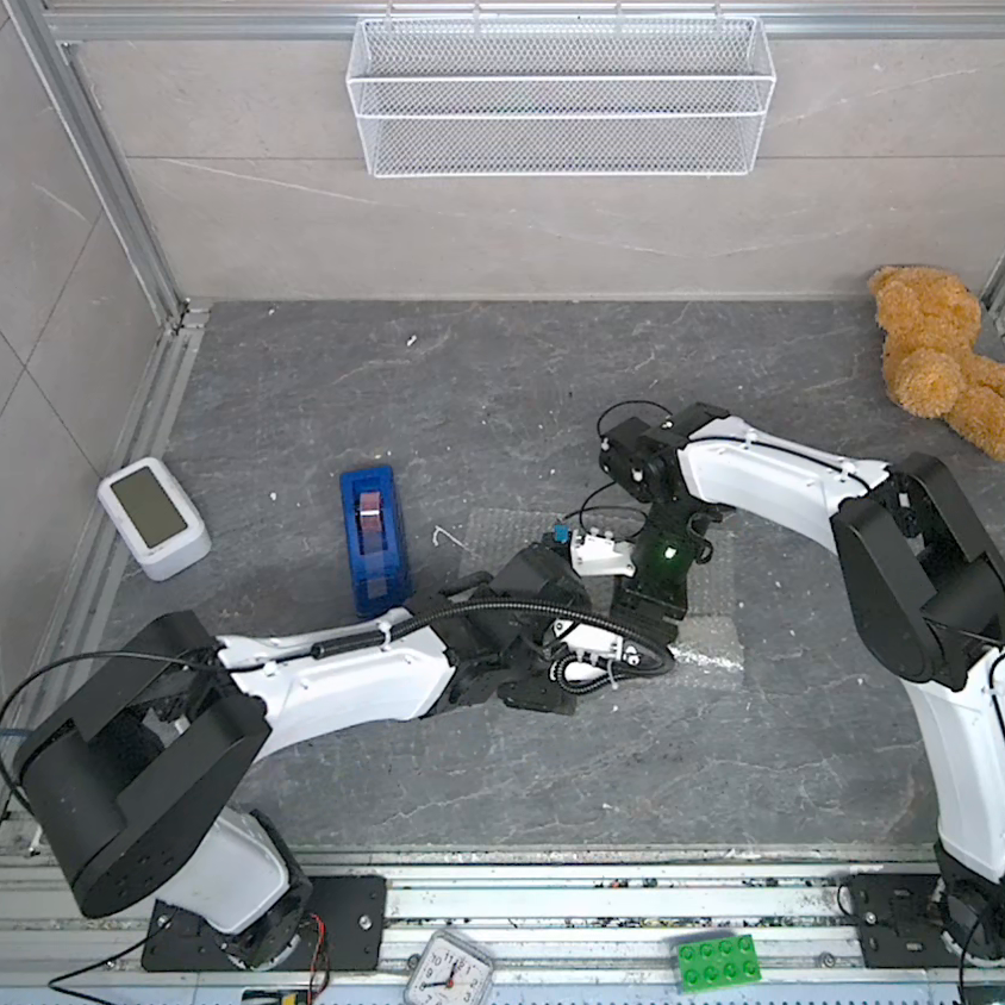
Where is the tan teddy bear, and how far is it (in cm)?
(922, 354), 96.7 cm
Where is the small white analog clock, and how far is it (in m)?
(449, 978), 0.708 m
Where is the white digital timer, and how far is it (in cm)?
(154, 513), 96.6 cm
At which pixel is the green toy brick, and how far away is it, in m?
(726, 962), 0.701 m
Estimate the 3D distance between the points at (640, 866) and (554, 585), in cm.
30.7
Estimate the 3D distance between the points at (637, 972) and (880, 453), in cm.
63.4
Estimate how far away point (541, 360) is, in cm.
117.5
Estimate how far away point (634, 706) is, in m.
0.88
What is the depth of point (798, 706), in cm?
87.5
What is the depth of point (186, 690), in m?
0.49
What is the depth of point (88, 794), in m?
0.44
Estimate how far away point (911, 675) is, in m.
0.57
